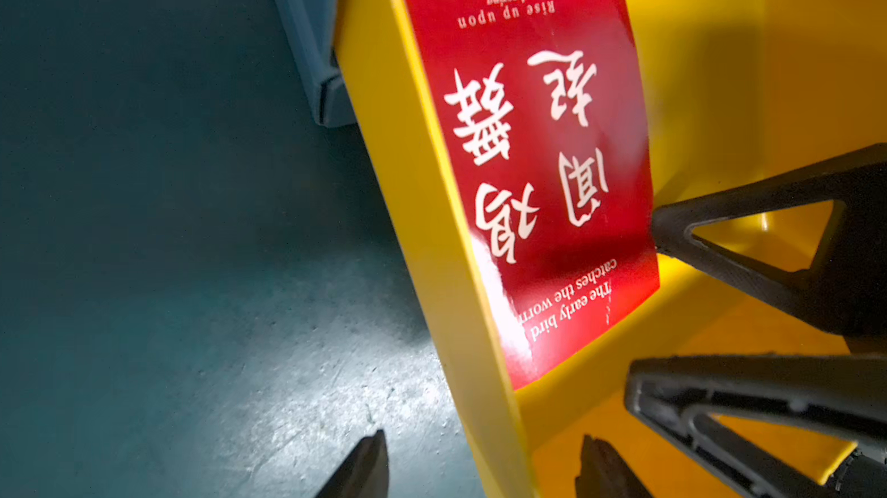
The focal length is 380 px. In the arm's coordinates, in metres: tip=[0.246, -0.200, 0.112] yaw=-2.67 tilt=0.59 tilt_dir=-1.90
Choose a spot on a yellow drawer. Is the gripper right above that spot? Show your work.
Yellow drawer: pixel (712, 65)
Where the gripper would land: (486, 461)
Gap right in the picture: about 0.119 m
Gap up in the picture: about 0.117 m
Picture right, in the arm's axes = (cos(yaw), sin(yaw)) = (cos(-2.67), sin(-2.67)) = (-0.891, -0.454)
Picture up, in the arm's axes = (-sin(yaw), cos(yaw)) = (0.454, -0.891)
Move = gap right * picture right + gap up * picture up = 0.119 * (-0.891, -0.454) + 0.117 * (0.454, -0.891) = (-0.053, -0.158) m
Target = tip + move = (0.246, -0.200) + (-0.053, -0.158) = (0.193, -0.358) m
Distance to move = sqrt((-0.053)^2 + (-0.158)^2) = 0.167 m
Lined up (within 0.02 m)? 0.167 >= 0.02, so no
